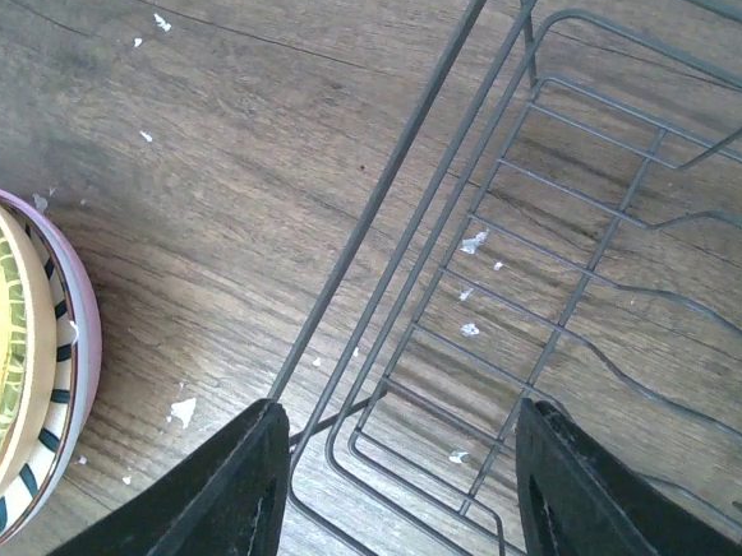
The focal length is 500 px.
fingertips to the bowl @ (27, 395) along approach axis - 110 mm
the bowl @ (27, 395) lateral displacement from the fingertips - left by 179 mm
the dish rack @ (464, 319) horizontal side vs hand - right
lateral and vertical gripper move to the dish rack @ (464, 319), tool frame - right by 33 mm and down by 71 mm
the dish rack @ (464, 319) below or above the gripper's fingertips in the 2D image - above
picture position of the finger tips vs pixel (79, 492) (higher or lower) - higher
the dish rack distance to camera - 260 mm
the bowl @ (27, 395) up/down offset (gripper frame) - down by 91 mm
